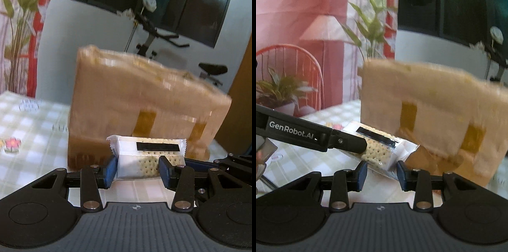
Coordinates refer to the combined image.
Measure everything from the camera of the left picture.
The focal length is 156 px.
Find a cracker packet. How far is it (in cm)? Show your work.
Location: (147, 155)
Edge pixels: (145, 178), (147, 138)
Apparent size = √((147 − 145)² + (178 − 138)²) = 40 px
True size ≈ 4.0 cm
Distance = focal length × true size ÷ apparent size = 156 × 4.0 ÷ 40 = 15.6 cm
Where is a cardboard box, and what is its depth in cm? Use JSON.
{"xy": [146, 111], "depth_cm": 23.8}
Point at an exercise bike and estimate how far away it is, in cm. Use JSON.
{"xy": [156, 36], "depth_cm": 104.9}
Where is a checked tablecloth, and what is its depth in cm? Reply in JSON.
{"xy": [26, 140], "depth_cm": 29.5}
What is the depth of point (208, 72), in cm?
104.0
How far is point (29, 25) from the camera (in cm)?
45.2
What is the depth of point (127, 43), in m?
1.589
